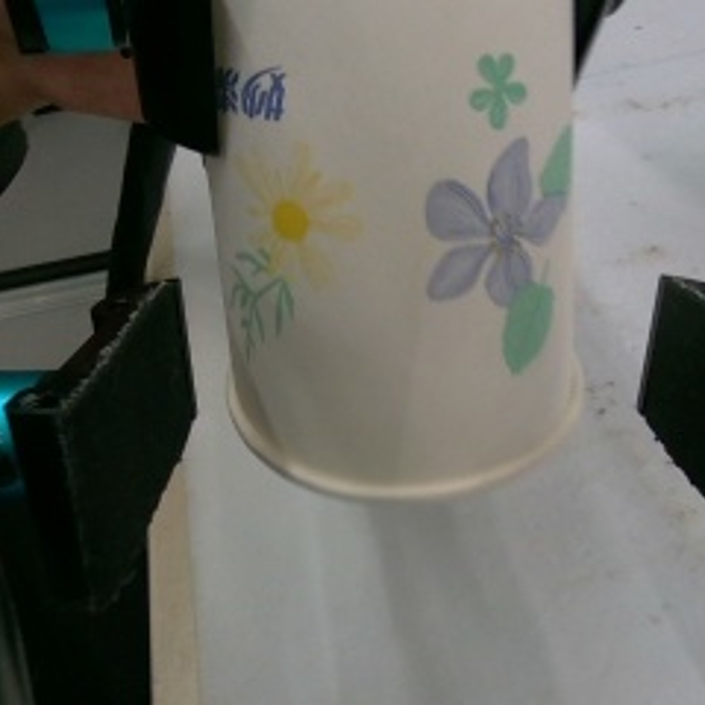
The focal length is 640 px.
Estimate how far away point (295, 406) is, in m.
0.104
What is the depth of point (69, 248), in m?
1.569
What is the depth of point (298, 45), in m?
0.080
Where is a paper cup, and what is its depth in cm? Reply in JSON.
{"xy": [392, 168], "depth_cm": 8.4}
